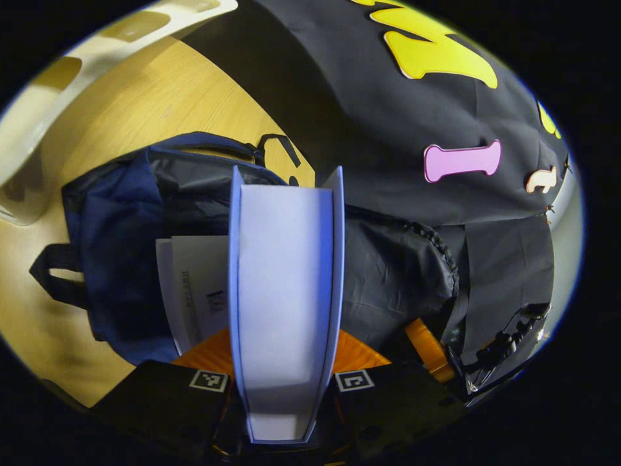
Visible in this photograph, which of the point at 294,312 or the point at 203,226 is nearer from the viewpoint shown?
the point at 294,312

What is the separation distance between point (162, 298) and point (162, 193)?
0.126 meters

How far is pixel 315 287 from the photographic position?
8.0 cm

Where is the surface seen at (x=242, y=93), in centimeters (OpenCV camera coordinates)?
(-13.7, -35.8, 34.0)

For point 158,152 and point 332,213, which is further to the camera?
point 158,152

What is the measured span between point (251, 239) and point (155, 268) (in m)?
0.163

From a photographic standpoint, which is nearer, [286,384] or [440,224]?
[286,384]

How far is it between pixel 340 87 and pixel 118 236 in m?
0.459

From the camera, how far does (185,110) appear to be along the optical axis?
21.9 centimetres

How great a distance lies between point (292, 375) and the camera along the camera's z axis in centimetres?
7.4

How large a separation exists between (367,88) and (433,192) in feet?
1.526

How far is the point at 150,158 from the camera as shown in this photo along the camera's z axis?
0.139 meters

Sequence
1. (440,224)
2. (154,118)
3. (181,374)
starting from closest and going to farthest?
1. (181,374)
2. (154,118)
3. (440,224)

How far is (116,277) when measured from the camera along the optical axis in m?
0.118

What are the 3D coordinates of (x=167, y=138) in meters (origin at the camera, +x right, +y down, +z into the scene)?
(-0.185, -0.147, 0.197)

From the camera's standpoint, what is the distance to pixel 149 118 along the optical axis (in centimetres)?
16.3

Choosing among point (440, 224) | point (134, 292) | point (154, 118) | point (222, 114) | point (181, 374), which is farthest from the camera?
point (440, 224)

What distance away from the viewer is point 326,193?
84mm

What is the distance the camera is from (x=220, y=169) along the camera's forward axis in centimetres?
19.9

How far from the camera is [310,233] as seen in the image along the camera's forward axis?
81mm

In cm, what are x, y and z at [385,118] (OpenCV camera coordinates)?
(18.0, -28.9, 37.3)

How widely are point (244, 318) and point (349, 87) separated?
45.9 centimetres

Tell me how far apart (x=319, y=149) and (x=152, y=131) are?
1.512 ft
